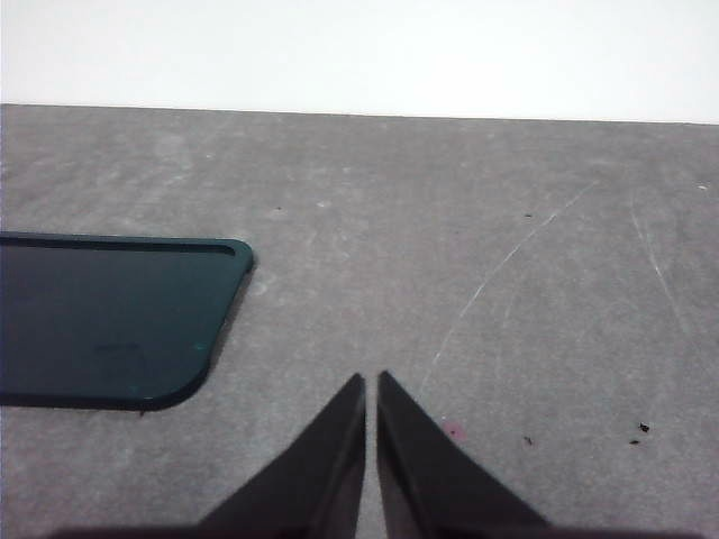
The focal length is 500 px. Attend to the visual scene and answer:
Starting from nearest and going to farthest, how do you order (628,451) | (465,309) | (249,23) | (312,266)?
(628,451) → (465,309) → (312,266) → (249,23)

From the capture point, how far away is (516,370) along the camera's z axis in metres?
0.290

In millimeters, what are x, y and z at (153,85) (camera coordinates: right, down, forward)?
(-281, -239, 666)

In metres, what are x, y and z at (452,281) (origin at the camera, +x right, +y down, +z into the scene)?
(0.060, 0.009, 0.362)

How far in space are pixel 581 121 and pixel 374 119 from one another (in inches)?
10.87

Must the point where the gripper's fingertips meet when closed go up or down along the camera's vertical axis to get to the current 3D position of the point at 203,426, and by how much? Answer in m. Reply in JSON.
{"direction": "down", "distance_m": 0.049}

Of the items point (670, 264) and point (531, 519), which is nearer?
point (531, 519)

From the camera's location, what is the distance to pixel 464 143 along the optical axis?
0.602 meters

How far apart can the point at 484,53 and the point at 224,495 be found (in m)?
0.588

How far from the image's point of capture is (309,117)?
672mm

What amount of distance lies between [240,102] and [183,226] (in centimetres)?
31.5

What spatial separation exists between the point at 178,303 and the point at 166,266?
0.162 ft

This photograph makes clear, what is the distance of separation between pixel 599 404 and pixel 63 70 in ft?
2.387

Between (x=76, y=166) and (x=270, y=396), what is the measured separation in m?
0.389

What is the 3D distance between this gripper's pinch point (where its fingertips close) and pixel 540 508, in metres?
0.142

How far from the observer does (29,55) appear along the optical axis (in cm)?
65.0

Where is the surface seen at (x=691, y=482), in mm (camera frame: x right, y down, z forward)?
(148, 98, 231)

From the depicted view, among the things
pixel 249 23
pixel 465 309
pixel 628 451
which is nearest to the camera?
pixel 628 451

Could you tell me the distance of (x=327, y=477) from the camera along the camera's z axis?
7.7cm

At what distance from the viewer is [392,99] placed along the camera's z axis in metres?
0.666

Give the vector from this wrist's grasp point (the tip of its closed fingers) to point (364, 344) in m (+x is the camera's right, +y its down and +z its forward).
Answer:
(-0.003, 0.016, 0.182)

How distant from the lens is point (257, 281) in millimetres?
357

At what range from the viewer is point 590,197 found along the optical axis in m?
0.486

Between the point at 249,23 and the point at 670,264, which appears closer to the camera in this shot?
the point at 670,264

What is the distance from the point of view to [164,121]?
64.2cm

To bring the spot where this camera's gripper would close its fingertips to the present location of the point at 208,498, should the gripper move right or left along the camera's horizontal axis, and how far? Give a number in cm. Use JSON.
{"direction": "left", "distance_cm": 7.0}

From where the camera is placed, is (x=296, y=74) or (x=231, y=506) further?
(x=296, y=74)
